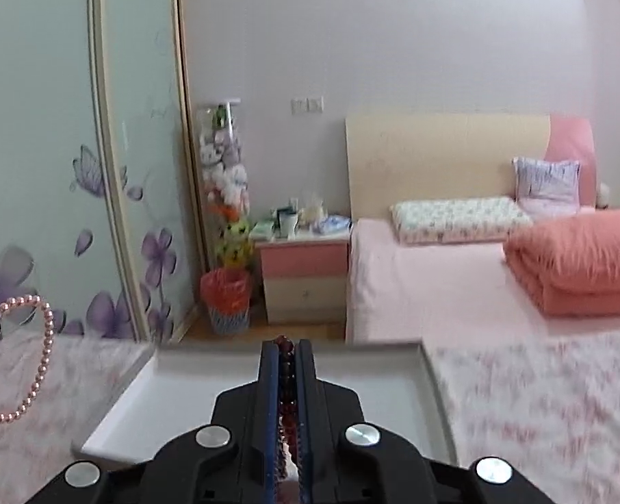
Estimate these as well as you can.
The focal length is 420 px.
Question: Tell me which of point column 443, row 96 and point column 498, row 231 is more distant from the lens.
Answer: Point column 443, row 96

Question: Point column 489, row 228 and point column 519, row 417: which of them is farther from the lens?
Answer: Point column 489, row 228

Question: How far off is point column 493, row 146 from whoever took this picture in m?
Answer: 2.06 m

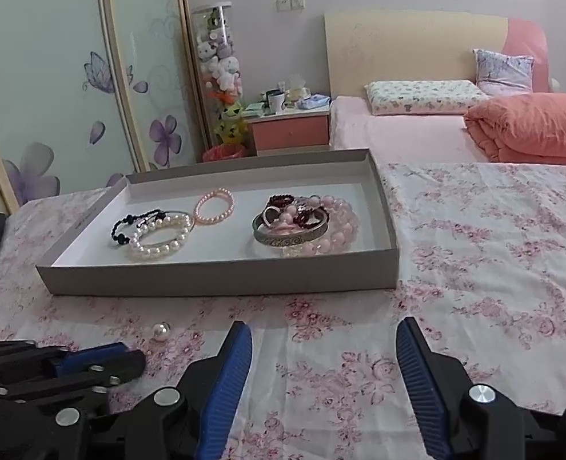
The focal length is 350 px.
Question: Tell me which of point column 208, row 5 and point column 133, row 387 is more distant from the lens.
Answer: Point column 208, row 5

Question: Point column 353, row 92 and point column 294, row 310: which of them is farther from the lens?
Answer: Point column 353, row 92

Question: How far off is point column 144, row 0 from whoever took this picture in m?
Answer: 1.47 m

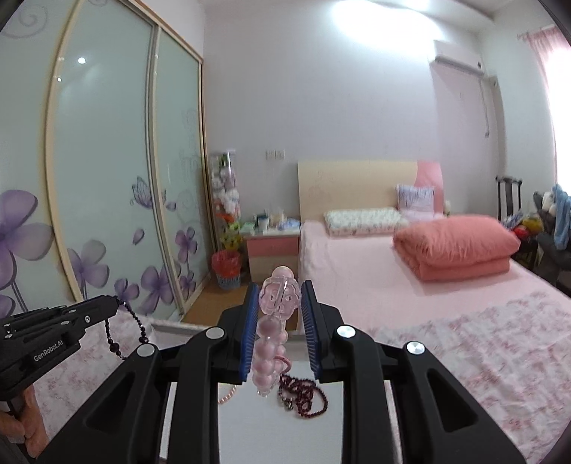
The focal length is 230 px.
Question: Tell me which of point column 156, row 178 and point column 238, row 150 is more distant from the lens.
Answer: Point column 238, row 150

Question: Point column 274, row 318 and point column 295, row 199: which of them is farther from the lens?
Answer: Point column 295, row 199

Question: How far off is point column 395, row 367 from whoever took this picture in m?
Answer: 0.06 m

